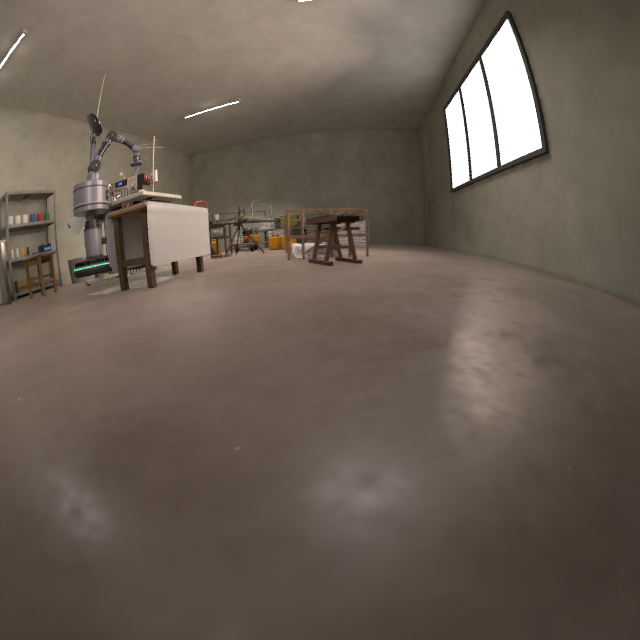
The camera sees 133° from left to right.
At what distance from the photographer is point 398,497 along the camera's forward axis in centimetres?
20.5

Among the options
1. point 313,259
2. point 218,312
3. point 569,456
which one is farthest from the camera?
point 313,259

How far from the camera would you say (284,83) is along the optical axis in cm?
339.9

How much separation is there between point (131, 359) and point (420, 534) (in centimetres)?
60.1

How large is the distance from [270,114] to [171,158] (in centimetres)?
293.3

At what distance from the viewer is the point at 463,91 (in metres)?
2.466

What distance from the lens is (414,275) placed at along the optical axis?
4.707 ft

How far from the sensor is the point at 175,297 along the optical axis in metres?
1.135

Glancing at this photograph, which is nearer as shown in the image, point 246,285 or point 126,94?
point 246,285

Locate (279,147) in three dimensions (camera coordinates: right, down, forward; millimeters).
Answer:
(-1026, -4371, 6005)

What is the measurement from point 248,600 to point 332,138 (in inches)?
288.32

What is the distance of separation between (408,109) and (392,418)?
6.252m

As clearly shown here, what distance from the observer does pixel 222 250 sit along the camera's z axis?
23.153ft

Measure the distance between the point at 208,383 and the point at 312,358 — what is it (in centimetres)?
19.0

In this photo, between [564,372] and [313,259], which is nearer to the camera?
[564,372]

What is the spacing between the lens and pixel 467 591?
0.104 metres

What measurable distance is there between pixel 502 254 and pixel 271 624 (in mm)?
3172

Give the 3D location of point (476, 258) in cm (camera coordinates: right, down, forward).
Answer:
(176.5, -69.4, 271.8)

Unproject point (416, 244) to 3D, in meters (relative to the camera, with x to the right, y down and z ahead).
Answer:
(2.348, -1.837, 6.267)

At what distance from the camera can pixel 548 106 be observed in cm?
110.9

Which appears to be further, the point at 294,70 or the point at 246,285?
the point at 294,70

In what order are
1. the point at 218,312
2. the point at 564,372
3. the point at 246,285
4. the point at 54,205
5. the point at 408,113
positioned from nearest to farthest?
the point at 564,372 < the point at 218,312 < the point at 246,285 < the point at 54,205 < the point at 408,113

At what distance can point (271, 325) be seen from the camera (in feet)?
2.275
